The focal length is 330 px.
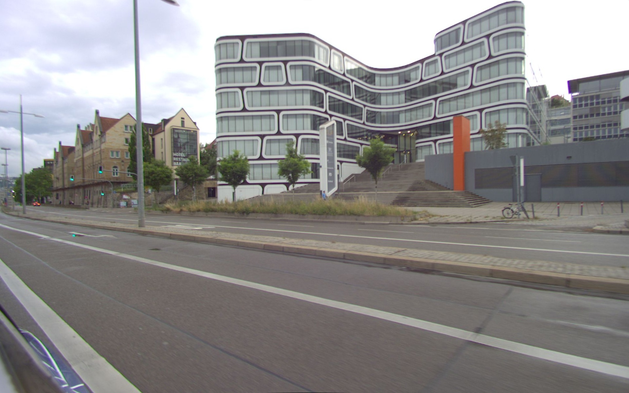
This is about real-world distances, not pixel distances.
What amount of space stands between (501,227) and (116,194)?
6613 centimetres

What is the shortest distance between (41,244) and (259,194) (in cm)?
3620

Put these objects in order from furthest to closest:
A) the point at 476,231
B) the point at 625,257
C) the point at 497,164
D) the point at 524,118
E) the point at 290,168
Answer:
1. the point at 524,118
2. the point at 497,164
3. the point at 290,168
4. the point at 476,231
5. the point at 625,257

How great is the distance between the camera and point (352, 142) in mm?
56747

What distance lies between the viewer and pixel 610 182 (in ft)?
96.6

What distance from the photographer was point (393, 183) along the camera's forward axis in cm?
3932

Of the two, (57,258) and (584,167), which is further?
(584,167)

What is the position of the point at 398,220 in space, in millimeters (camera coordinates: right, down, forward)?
(5545, 1548, 20316)

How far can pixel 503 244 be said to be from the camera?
10.7m

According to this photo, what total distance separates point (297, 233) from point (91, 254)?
801 cm

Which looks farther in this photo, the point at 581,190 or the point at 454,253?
the point at 581,190

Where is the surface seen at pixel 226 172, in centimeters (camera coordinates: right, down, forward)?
(-808, -215, 3198)

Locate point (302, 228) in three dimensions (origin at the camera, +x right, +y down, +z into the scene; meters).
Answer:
(-0.44, 1.86, 19.14)

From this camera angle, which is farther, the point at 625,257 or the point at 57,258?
the point at 57,258

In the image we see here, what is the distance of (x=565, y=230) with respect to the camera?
14.8 m

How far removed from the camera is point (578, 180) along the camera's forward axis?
30812 mm

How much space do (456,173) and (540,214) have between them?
15.3 metres

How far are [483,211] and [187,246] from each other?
2303 cm

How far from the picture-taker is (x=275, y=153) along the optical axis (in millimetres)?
48549

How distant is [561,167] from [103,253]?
37.8 m

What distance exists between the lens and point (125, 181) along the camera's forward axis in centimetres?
7282

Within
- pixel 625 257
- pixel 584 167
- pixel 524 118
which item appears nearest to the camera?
pixel 625 257

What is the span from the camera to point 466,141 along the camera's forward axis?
3809 centimetres
